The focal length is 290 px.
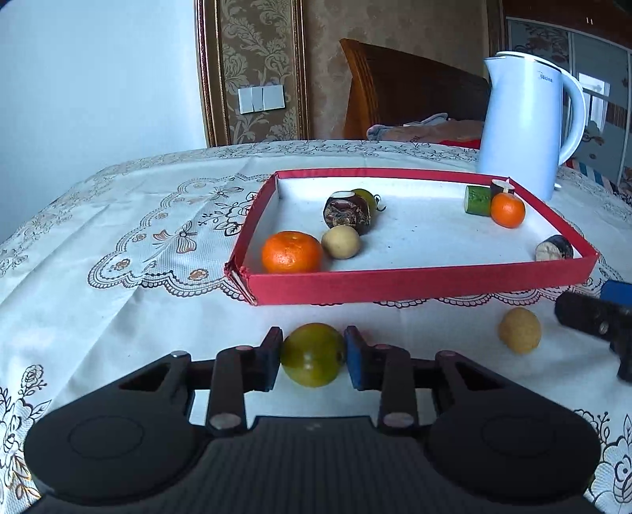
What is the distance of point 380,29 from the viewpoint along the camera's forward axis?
112.4cm

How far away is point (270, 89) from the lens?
0.917 metres

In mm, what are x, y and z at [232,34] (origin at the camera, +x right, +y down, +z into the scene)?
(-262, -753, 731)

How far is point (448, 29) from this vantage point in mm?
1433

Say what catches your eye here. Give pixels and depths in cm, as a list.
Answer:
- wooden chair (407,91): 126.1 cm
- patterned tablecloth (138,237): 30.2 cm
- white kettle (529,127): 32.7 cm
- green round fruit (312,358): 13.2 cm
- tan round fruit (518,329): 14.7 cm
- red tray (419,281): 19.0 cm

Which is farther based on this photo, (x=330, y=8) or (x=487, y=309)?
(x=330, y=8)

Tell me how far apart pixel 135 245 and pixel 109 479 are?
0.999 feet

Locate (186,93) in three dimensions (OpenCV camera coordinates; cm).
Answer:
(-40.4, -54.4, 77.4)

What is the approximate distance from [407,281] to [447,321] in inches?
1.60

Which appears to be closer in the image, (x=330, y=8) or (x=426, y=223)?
(x=426, y=223)

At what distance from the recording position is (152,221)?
1.098ft

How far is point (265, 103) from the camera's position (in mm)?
932

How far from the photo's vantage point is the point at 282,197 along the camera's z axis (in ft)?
1.148

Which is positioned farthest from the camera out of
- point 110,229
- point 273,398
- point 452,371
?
point 110,229

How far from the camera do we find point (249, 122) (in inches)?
36.78

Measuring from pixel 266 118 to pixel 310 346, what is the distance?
1.015 m

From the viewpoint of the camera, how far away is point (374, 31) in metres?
1.114

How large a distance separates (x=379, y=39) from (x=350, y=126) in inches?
21.84
